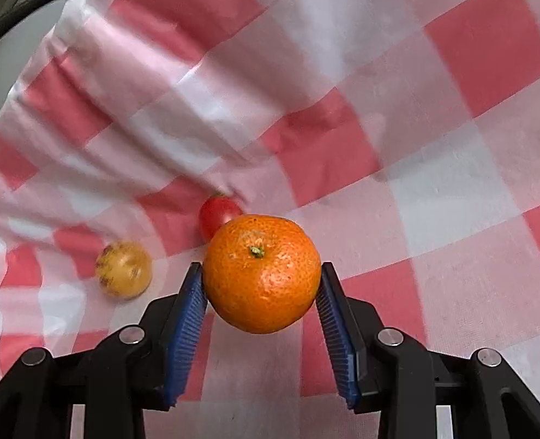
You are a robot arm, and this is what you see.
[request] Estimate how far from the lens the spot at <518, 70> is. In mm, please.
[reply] The spot at <518, 70> sits about 119 millimetres away.
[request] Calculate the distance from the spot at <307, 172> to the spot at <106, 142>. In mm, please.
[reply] About 127 millimetres apart.
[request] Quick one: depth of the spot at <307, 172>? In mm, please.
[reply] The camera is 199 millimetres from the spot at <307, 172>.
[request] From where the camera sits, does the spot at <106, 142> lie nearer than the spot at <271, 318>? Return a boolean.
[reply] false
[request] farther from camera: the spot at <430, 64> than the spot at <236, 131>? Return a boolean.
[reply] false
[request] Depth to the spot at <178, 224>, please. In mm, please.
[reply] Estimated at 243 millimetres.
